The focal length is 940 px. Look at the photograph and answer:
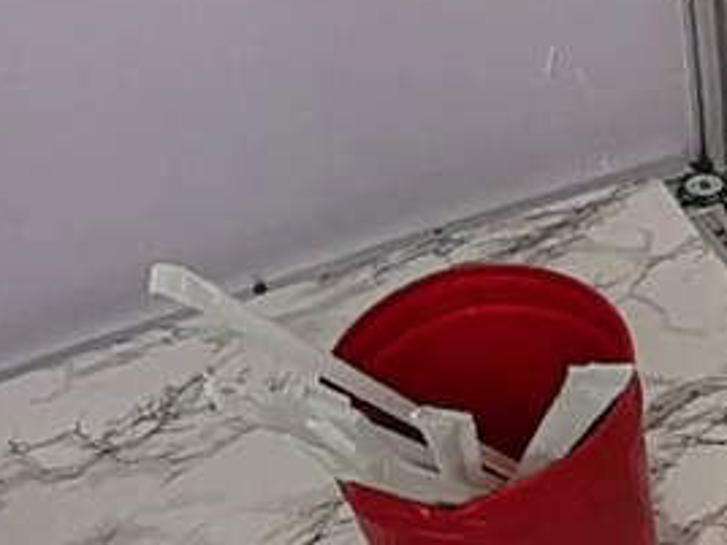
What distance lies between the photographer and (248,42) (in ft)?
1.884

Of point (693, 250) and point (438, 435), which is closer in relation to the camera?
point (438, 435)

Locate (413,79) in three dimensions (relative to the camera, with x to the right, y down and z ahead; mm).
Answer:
(32, -126, 602)

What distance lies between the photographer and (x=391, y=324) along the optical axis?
0.329m

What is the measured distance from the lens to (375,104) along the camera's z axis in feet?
1.993

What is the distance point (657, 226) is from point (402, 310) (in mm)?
304

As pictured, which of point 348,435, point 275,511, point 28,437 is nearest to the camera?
point 348,435

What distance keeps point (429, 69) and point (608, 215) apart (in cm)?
15.1

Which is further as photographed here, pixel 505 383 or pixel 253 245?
pixel 253 245

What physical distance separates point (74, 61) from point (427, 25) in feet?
0.735

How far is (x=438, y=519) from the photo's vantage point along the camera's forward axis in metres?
0.259

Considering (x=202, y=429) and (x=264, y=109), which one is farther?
(x=264, y=109)

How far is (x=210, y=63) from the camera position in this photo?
1.899 ft

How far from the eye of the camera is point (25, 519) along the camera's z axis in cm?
52.0

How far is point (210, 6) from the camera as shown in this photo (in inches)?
21.96

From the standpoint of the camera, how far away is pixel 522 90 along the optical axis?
0.615m

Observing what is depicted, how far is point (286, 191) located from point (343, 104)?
0.073 metres

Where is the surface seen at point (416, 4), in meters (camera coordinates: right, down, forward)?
(0.031, -0.169, 0.574)

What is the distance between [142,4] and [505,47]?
233 millimetres

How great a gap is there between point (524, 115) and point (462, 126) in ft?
0.143

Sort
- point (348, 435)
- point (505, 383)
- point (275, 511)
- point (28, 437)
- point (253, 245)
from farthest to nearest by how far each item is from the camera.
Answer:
point (253, 245) → point (28, 437) → point (275, 511) → point (505, 383) → point (348, 435)

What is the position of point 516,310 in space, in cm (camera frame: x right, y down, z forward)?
(5.6, 1.4, 33.9)

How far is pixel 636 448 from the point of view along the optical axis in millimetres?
281
